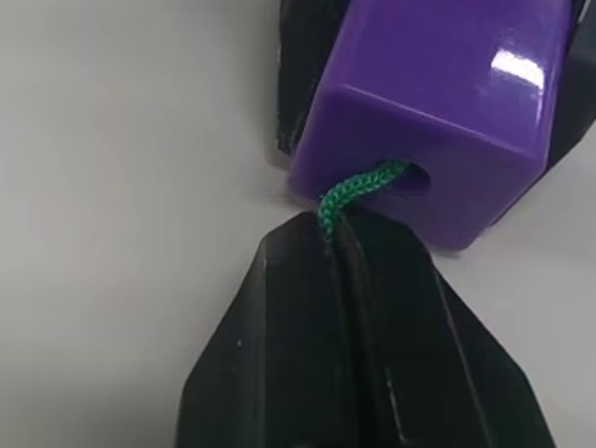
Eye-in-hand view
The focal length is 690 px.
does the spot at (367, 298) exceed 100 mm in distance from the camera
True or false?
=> False
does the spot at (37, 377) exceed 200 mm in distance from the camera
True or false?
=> False
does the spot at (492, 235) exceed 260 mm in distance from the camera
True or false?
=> False
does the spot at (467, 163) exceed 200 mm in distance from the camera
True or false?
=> False
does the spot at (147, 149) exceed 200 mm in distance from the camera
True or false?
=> False
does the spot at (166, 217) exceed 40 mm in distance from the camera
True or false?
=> True
